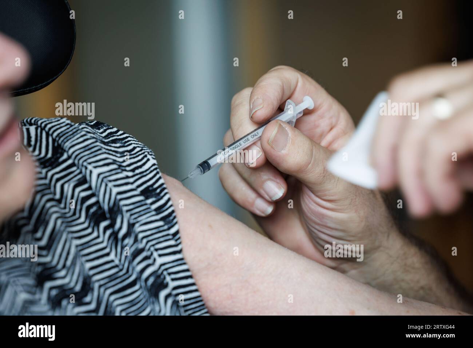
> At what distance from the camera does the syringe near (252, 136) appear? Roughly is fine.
336 millimetres
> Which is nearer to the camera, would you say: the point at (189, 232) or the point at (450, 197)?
the point at (450, 197)
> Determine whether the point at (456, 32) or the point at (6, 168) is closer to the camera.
the point at (6, 168)
